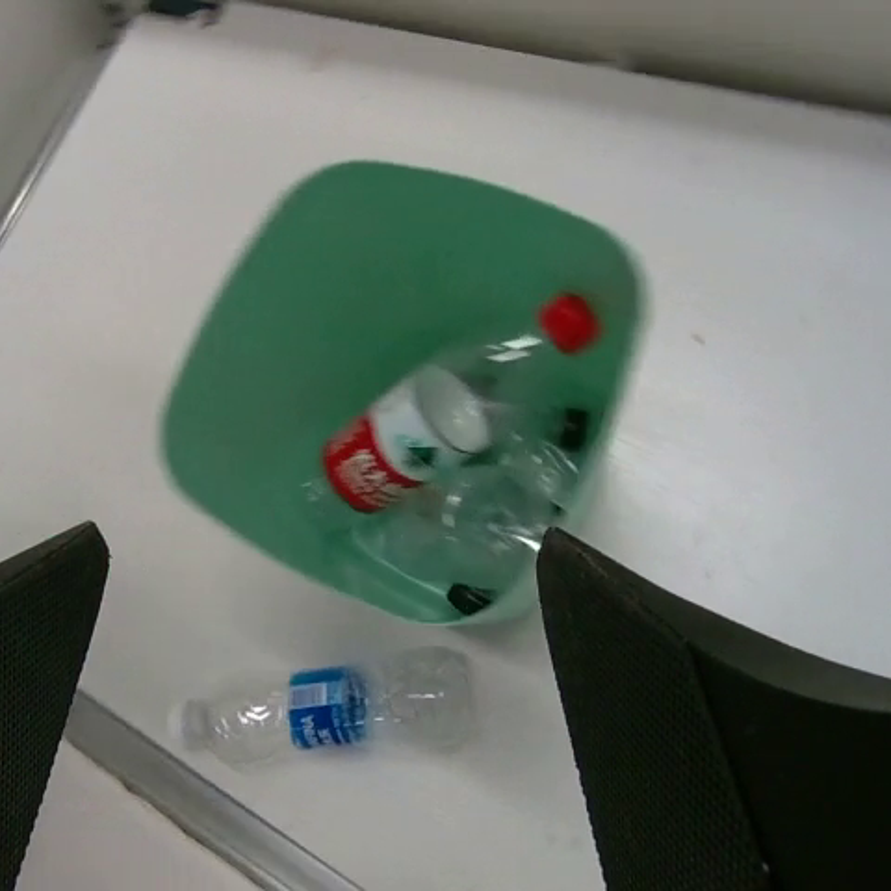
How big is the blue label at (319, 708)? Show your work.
Physical span ≈ 5.8 cm
Edge pixels: (288, 711), (365, 704)
Span in pixels = sqrt((365 - 288)^2 + (711 - 704)^2) = 77 px
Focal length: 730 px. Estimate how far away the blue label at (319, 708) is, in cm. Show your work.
Depth = focal length * physical span / span in pixels = 730 * 5.8 / 77 = 55.0 cm
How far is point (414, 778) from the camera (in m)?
0.534
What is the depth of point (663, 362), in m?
0.556
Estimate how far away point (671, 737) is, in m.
0.087
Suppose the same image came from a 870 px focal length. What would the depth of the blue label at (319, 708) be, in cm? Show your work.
Depth = focal length * physical span / span in pixels = 870 * 5.8 / 77 = 65.5 cm
